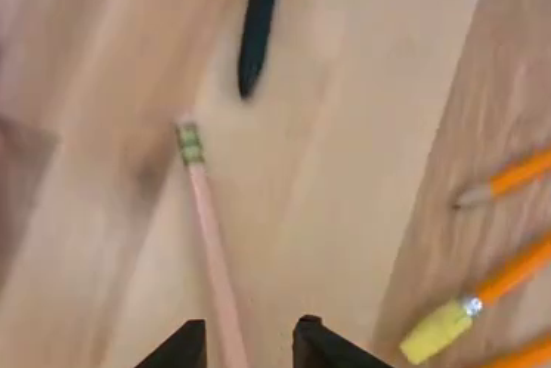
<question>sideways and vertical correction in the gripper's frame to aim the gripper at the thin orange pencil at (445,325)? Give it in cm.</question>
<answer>right by 7.2 centimetres, down by 2.4 centimetres</answer>
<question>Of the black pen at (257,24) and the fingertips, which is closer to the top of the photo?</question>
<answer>the black pen at (257,24)</answer>
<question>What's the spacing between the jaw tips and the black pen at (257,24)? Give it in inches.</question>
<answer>4.9 inches</answer>
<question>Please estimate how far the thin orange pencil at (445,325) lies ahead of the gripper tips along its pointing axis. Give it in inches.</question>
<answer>2.0 inches</answer>
